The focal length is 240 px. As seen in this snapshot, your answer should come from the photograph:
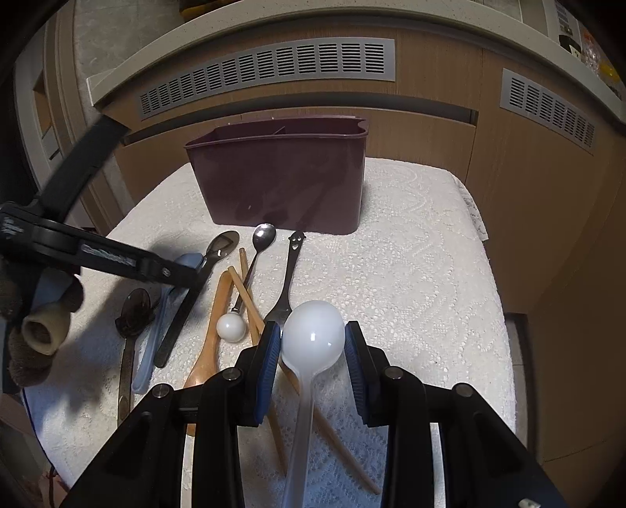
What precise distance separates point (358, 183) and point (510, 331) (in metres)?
0.840

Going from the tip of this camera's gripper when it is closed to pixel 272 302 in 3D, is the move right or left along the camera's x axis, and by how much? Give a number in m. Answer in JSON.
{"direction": "left", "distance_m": 0.032}

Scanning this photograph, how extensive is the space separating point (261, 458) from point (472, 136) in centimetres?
50.6

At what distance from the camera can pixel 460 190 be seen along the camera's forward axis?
0.365m

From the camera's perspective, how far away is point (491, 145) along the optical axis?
0.303 m

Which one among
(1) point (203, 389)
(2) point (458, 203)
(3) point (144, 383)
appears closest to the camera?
(1) point (203, 389)

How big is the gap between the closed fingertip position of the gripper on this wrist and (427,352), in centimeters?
8.8

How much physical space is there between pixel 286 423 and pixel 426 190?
325 millimetres

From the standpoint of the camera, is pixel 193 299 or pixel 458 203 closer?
pixel 193 299

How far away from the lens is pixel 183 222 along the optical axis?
0.953 ft

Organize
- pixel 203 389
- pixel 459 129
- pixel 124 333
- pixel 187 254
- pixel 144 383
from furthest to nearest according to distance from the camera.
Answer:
pixel 459 129 > pixel 187 254 > pixel 124 333 > pixel 144 383 > pixel 203 389

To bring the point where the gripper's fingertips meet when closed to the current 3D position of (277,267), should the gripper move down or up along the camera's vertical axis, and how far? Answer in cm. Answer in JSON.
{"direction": "up", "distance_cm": 3.5}

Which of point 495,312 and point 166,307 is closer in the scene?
point 495,312

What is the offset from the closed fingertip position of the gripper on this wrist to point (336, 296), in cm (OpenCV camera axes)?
(1.9, -1.1, 6.3)

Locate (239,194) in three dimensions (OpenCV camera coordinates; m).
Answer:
(-0.075, -0.074, 0.236)

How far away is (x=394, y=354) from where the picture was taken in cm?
15.3

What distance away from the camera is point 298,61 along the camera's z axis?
0.298 metres

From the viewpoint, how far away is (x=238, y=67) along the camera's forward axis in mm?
317

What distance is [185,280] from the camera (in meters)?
0.177

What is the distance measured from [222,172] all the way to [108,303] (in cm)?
19.8

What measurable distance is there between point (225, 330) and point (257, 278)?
0.201 ft

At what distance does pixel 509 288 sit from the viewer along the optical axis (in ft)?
1.685

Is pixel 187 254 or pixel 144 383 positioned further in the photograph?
pixel 187 254

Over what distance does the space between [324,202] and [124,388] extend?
24.3cm

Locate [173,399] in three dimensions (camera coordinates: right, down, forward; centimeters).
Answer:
(-4.5, 4.4, 6.1)

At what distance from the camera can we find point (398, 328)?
16.6 cm

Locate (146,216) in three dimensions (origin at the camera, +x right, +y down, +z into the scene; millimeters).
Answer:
(-266, -80, 319)
